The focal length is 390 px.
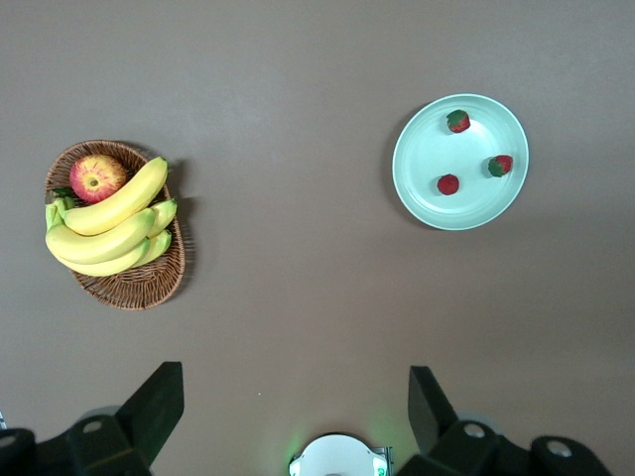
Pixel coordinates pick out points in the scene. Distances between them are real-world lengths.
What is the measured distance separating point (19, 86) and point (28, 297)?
35.6 cm

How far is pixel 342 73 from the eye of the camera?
0.565 meters

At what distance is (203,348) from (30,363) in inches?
13.35

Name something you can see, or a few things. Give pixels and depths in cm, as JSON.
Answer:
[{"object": "plate", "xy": [437, 204], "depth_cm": 60.2}, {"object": "basket", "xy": [150, 288], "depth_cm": 65.1}]

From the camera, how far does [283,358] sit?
27.17 inches

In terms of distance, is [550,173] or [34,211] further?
[34,211]

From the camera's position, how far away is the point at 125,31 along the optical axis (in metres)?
0.564

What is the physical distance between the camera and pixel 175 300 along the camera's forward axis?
67.2cm

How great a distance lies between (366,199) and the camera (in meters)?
0.611

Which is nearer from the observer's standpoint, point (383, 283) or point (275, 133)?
point (275, 133)

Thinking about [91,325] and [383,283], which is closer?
[383,283]

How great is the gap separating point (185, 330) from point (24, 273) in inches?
11.77

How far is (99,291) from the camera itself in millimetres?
645

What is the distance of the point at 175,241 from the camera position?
24.52 inches

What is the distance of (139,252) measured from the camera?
57.5 centimetres

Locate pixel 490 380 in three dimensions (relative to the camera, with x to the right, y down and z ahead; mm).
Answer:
(303, 246, 681)

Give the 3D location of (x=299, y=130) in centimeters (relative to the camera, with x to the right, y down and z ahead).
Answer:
(-3.3, -17.1, 58.9)

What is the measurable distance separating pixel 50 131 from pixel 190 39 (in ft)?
0.893
